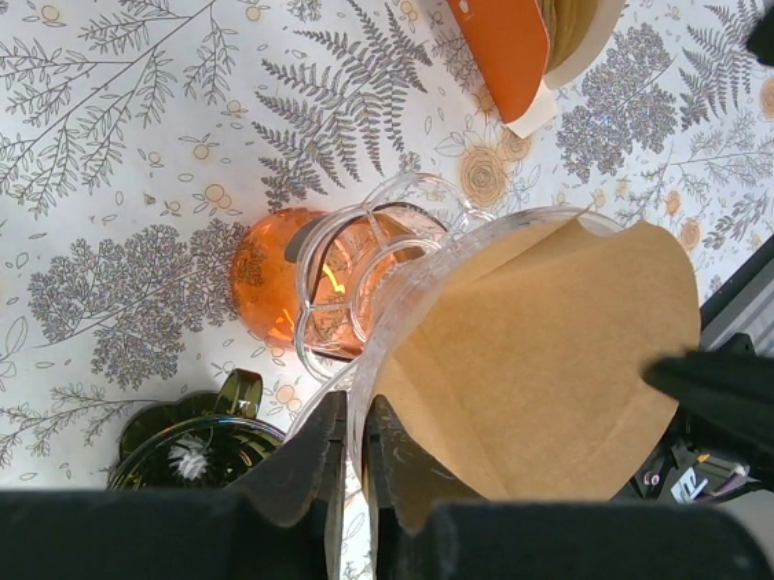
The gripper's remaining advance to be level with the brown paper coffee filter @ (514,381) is 0.005 meters.
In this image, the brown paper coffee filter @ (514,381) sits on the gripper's right.
